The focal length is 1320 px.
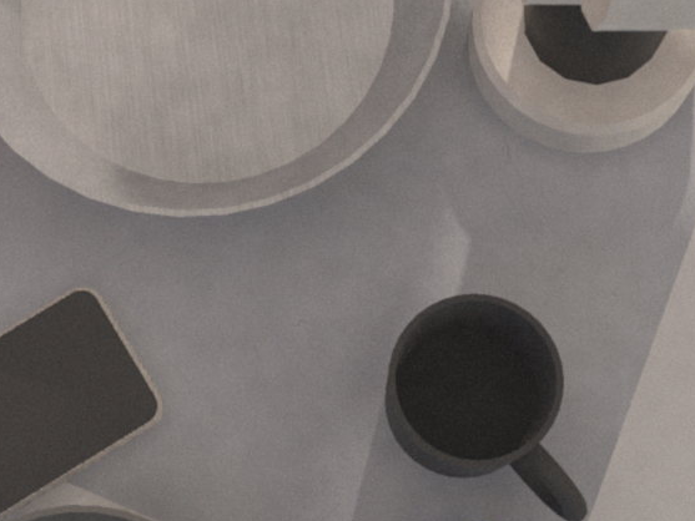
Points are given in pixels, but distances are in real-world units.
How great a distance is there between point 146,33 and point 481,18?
6.49 inches

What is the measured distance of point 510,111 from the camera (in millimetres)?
621

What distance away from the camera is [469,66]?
65.0 cm

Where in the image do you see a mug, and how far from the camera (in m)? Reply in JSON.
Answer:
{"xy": [481, 395], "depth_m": 0.611}

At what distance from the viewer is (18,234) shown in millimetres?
635

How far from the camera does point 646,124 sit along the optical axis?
610 mm

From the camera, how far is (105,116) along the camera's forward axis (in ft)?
2.108

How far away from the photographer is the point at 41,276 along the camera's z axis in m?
0.630

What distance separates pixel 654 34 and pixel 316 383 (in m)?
0.217

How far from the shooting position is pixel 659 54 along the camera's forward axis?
613 mm

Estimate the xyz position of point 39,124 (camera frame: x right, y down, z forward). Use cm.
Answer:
(-14.7, -6.5, 62.5)

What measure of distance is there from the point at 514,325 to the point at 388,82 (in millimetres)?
137

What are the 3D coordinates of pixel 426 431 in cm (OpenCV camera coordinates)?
(3.6, 7.9, 60.8)

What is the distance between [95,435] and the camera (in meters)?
0.605
